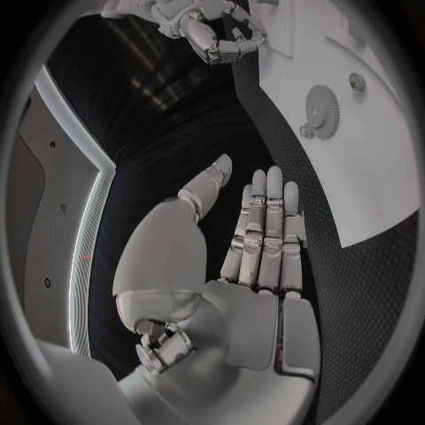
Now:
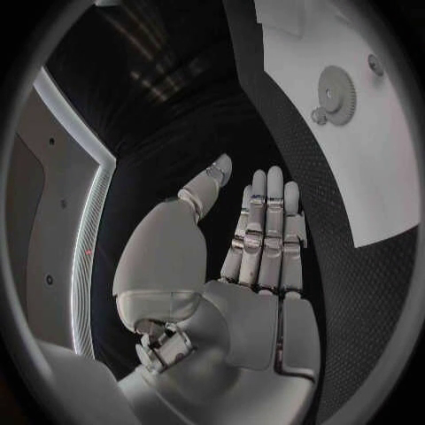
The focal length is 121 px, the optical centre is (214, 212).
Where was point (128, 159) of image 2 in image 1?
[128, 167]
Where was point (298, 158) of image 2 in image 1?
[290, 167]
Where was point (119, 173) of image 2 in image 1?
[118, 180]
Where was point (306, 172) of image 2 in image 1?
[297, 180]
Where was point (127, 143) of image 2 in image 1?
[126, 150]
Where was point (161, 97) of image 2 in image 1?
[161, 106]
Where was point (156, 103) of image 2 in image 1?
[156, 111]
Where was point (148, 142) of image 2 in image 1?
[147, 149]
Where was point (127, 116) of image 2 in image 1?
[128, 123]
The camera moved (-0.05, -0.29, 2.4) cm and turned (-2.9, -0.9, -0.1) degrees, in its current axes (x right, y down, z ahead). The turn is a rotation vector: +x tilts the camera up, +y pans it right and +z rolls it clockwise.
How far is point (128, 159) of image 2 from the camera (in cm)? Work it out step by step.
In image 1: (128, 167)
Lens distortion: too large to triangulate
Depth ≈ 134.9 cm
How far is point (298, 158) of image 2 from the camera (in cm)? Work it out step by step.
In image 1: (290, 167)
Lens distortion: too large to triangulate
Depth ≈ 22.3 cm
